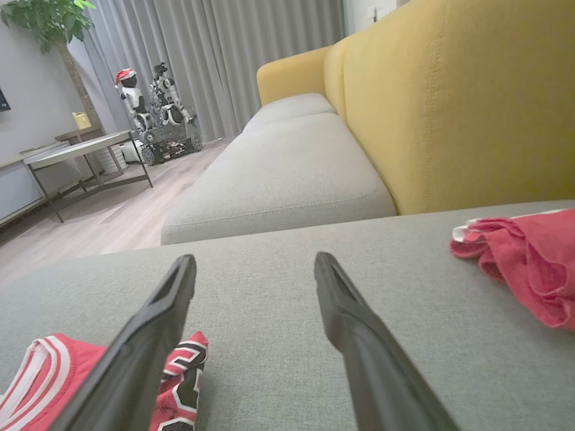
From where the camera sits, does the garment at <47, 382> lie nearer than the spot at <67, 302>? yes
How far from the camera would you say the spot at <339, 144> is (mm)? around 960 millimetres
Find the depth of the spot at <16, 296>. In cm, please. around 44.3 centimetres
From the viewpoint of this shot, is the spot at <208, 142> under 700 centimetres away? yes
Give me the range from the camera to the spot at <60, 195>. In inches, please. around 102.7 inches
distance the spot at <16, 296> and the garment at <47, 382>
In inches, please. around 13.3 inches
